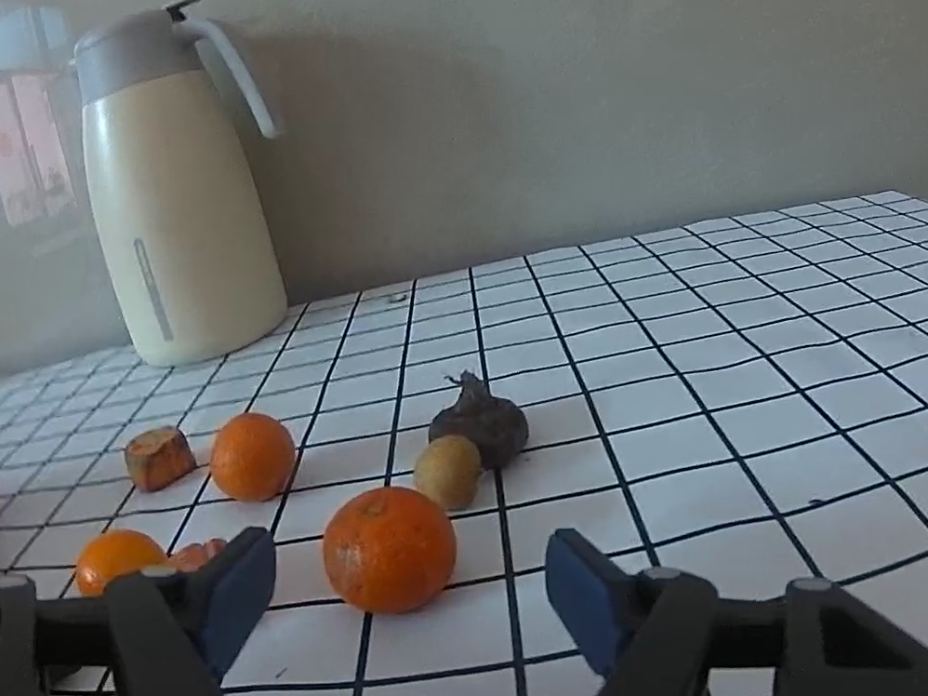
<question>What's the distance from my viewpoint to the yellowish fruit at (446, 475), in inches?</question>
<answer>10 inches</answer>
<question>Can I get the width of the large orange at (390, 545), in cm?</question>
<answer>4 centimetres</answer>
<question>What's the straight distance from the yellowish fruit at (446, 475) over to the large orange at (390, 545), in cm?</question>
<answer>5 centimetres</answer>
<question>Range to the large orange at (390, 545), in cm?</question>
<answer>20 centimetres</answer>
